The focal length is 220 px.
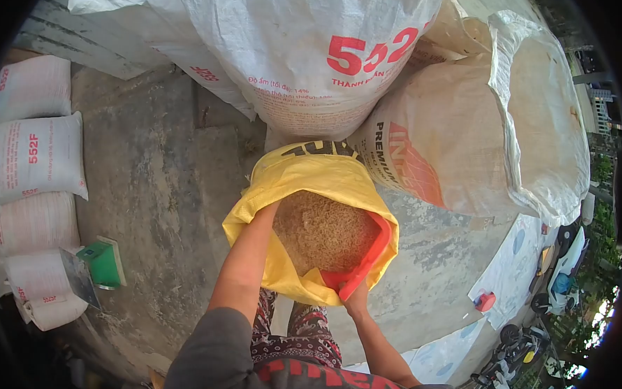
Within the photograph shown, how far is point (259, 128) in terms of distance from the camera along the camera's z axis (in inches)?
39.43

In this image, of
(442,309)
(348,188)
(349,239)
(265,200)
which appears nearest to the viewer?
(265,200)

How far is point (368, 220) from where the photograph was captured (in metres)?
0.523

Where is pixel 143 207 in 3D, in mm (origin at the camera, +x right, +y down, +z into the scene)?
(-907, 65, 903)

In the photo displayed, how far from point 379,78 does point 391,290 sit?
4.493ft

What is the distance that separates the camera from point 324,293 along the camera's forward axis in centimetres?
44.4

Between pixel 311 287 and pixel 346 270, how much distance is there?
159 millimetres

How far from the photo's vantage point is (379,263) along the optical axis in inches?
22.04

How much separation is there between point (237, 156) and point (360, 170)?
69.9cm

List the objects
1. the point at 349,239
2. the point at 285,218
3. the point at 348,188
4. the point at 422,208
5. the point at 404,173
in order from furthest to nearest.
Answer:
the point at 422,208, the point at 285,218, the point at 349,239, the point at 404,173, the point at 348,188

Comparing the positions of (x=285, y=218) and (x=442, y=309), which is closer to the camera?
(x=285, y=218)

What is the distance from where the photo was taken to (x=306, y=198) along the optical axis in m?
0.557

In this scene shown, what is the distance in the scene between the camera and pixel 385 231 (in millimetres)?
439

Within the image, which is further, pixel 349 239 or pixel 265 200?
pixel 349 239

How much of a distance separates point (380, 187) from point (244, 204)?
36.07 inches

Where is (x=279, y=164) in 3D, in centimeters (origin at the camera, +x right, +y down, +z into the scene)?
(-7.1, -6.8, 47.7)

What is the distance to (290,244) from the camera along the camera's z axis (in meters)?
0.583

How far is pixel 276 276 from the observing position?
1.378 ft

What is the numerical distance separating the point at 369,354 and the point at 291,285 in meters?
0.233

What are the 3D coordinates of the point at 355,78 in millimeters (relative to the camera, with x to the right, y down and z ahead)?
(64, -162, 266)

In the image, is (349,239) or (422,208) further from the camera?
(422,208)

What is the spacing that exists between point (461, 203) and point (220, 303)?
1.430 feet

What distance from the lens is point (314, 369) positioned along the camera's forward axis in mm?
208
